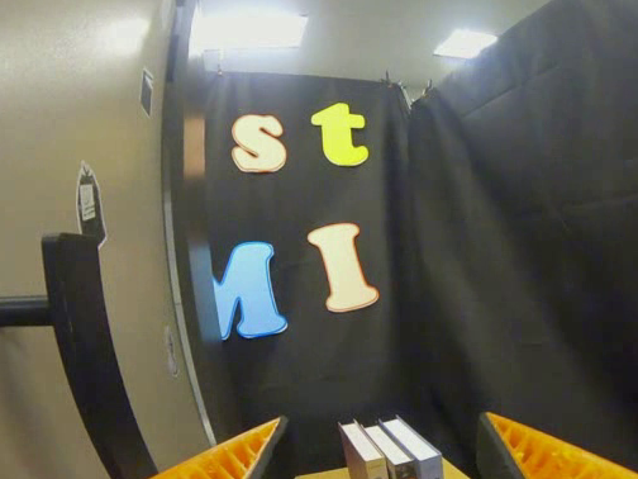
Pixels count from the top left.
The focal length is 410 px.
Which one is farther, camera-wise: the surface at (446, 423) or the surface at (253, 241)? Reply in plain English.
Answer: The surface at (253, 241), it's more distant.
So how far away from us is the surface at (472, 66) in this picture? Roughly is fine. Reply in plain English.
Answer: It's roughly 41in from the lens.
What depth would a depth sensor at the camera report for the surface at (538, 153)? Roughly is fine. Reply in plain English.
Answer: Roughly 32in.
